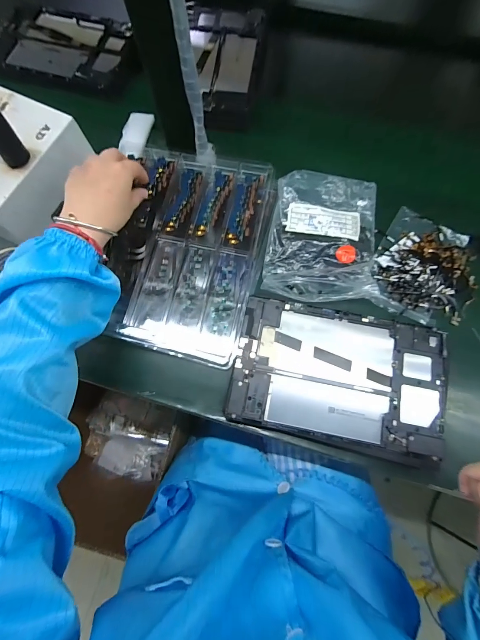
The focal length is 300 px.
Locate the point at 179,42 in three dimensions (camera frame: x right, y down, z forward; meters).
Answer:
(-0.062, -0.285, 0.310)

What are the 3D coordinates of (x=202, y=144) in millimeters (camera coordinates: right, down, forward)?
(-53, -247, 425)

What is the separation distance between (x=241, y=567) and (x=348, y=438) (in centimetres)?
16.5

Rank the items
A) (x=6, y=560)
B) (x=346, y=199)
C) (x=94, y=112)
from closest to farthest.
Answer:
(x=6, y=560) < (x=346, y=199) < (x=94, y=112)

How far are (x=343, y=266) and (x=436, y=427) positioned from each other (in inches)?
8.44

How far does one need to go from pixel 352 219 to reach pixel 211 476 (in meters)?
0.432

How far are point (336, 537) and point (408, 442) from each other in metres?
0.164

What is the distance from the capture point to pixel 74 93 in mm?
499

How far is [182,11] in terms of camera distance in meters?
0.288

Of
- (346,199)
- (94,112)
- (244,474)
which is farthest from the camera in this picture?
(94,112)

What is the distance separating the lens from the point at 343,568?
364 mm

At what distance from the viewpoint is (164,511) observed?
0.393 m

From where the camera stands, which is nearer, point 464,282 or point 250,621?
point 250,621

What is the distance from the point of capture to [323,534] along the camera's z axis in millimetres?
385

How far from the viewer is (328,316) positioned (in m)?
0.368

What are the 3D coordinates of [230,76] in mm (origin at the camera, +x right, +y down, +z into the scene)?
(-16, -404, 500)

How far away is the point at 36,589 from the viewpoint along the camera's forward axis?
18.5cm

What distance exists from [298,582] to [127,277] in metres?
0.364

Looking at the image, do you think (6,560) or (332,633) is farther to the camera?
(332,633)

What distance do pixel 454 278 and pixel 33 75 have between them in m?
0.728

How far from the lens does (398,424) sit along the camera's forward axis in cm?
33.5

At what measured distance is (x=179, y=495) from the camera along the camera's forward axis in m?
0.442

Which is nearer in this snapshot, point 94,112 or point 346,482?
point 346,482
